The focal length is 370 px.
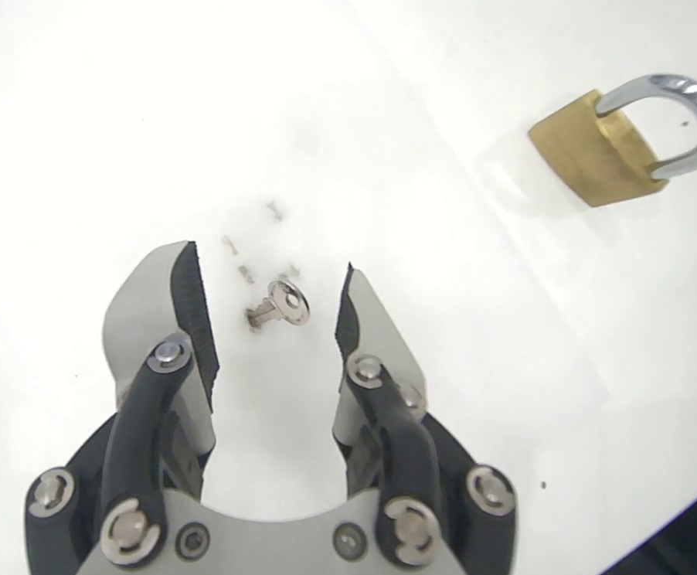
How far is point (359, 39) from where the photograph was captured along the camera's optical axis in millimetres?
156

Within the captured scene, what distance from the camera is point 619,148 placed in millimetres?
144

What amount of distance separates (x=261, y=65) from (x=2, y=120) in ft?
0.37

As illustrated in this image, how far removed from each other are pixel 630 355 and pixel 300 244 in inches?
6.06

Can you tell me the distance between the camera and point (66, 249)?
133 millimetres

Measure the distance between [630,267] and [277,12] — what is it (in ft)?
0.62

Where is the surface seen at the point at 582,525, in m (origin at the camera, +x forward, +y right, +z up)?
(0.178, 0.106, -0.107)

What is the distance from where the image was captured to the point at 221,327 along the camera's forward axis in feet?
0.47

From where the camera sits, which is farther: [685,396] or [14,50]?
[685,396]

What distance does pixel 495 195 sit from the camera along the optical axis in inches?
6.53

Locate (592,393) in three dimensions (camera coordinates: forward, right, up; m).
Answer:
(0.176, 0.106, -0.046)

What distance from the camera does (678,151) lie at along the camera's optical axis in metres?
0.18

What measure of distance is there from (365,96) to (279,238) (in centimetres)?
7.0

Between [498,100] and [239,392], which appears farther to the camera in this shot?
[498,100]

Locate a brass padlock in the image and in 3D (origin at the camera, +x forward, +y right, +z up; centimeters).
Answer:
(621, 149), at (14.4, 9.8, 5.0)

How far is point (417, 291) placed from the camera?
0.16 metres

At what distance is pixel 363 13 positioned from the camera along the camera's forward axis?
157mm

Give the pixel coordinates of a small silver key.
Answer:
[279,306]

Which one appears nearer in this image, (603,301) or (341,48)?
(341,48)
